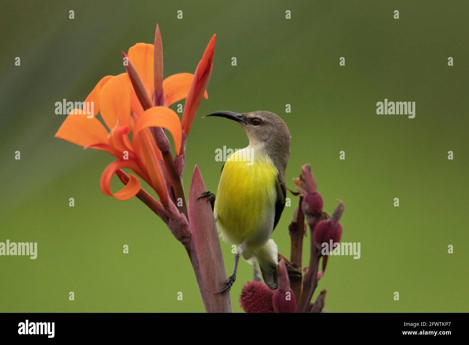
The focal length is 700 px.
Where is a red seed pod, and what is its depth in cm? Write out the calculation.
Position in the image: (284, 292)
Opposite edges: (281, 259), (285, 312)
Apparent size = √((285 - 281)² + (312 - 259)²) = 53 px
True size ≈ 2.3 cm
Depth = focal length × true size / apparent size = 700 × 2.3 / 53 = 30.4 cm
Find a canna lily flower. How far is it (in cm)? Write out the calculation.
Position in the image: (137, 118)
Opposite edges: (100, 186), (214, 35)
Apparent size = √((214 - 100)² + (186 - 35)²) = 189 px
True size ≈ 8.2 cm
Depth = focal length × true size / apparent size = 700 × 8.2 / 189 = 30.4 cm
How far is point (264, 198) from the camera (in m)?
0.461
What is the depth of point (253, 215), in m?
0.452
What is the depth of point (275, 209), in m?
0.475
